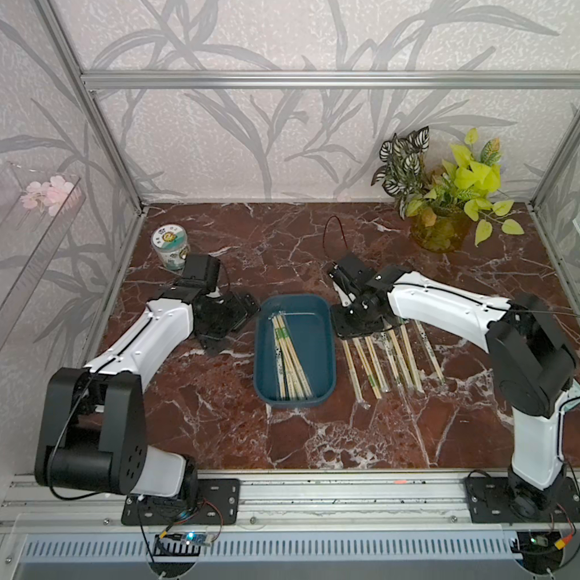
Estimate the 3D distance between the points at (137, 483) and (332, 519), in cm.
42.0
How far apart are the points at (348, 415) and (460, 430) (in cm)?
22.5
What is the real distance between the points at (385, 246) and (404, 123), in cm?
32.4
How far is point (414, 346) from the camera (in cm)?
94.5
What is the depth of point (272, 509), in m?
0.75
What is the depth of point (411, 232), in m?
1.16
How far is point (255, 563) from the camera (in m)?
0.69
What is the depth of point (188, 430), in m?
0.83
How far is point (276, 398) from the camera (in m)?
0.86
